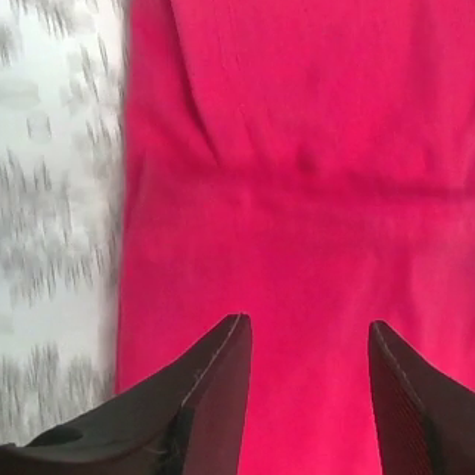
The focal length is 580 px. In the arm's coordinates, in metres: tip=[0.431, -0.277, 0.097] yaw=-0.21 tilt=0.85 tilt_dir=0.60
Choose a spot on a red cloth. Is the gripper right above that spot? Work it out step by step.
Red cloth: pixel (342, 59)
Spot straight below the gripper: (174, 260)
Gap right in the image: about 0.075 m
Gap up in the image: about 0.070 m
Image right, in the arm's axes = (cos(yaw), sin(yaw)) = (cos(-0.21), sin(-0.21)) = (0.978, -0.208)
Image up, in the arm's axes = (-sin(yaw), cos(yaw)) = (0.208, 0.978)
Move = gap right * image right + gap up * image up = 0.075 * (0.978, -0.208) + 0.070 * (0.208, 0.978) = (0.088, 0.053) m
Target = tip + move = (0.431, -0.277) + (0.088, 0.053) = (0.519, -0.224) m
Distance to move = sqrt(0.088^2 + 0.053^2) = 0.103 m
Lined up (within 0.02 m)? 0.103 >= 0.02, so no
